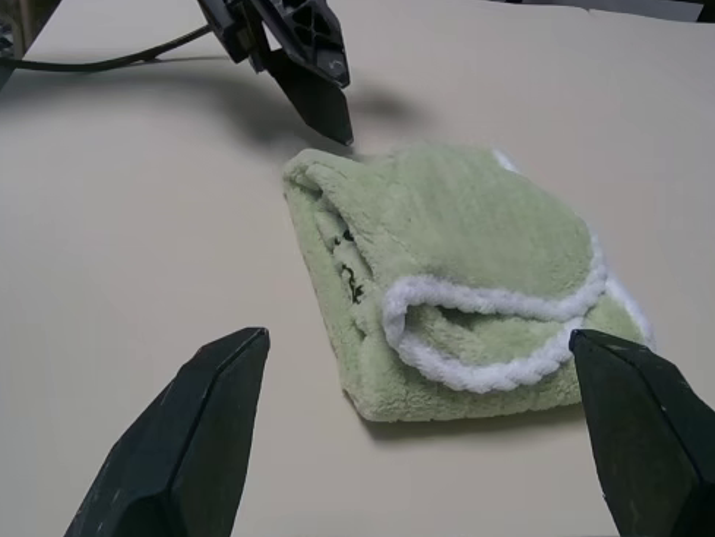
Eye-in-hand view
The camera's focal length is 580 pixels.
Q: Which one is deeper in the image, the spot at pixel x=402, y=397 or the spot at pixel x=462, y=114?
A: The spot at pixel x=462, y=114
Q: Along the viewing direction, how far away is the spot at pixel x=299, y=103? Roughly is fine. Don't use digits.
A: Thirty-four centimetres
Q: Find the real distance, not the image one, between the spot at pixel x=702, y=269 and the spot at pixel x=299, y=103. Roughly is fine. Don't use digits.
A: Twenty-five centimetres
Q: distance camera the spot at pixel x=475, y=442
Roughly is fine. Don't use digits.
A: Twenty-one centimetres
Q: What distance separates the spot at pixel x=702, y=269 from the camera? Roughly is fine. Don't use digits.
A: Thirty-two centimetres
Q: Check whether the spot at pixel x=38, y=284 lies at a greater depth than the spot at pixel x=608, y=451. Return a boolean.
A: True
